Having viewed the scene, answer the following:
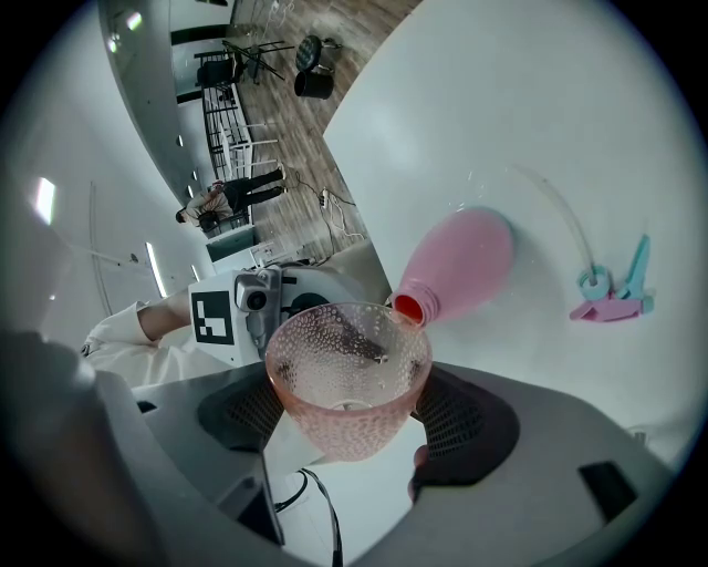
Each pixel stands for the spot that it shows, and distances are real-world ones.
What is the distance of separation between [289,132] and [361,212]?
2305mm

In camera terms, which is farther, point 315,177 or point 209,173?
point 209,173

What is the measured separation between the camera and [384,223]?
0.903 ft

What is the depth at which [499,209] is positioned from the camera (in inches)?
5.37

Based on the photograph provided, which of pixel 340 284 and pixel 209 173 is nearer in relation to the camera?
pixel 340 284

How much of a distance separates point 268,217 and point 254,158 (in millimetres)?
1292

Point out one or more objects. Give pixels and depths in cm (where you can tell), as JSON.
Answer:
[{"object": "pink bottle", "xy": [460, 259], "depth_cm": 9.8}, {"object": "thin tube", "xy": [576, 234]}, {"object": "pink dimpled glass cup", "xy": [349, 382]}]

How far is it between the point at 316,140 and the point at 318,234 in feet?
3.37

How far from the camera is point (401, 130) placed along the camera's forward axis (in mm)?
175

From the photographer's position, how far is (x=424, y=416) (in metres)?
0.07

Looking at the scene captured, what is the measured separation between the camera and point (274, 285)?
142 mm

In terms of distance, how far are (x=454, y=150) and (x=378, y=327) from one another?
8.06 inches

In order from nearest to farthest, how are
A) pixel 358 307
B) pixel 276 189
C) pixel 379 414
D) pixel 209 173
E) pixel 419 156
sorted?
pixel 379 414 → pixel 358 307 → pixel 419 156 → pixel 276 189 → pixel 209 173

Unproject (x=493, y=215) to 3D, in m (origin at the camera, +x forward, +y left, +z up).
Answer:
(0.132, -0.142, 0.064)

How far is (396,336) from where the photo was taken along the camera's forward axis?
95mm

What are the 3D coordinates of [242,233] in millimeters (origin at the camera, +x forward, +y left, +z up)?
(3975, 2901, 1261)

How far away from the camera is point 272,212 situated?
2811 mm

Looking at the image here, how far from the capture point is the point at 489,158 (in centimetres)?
12.0
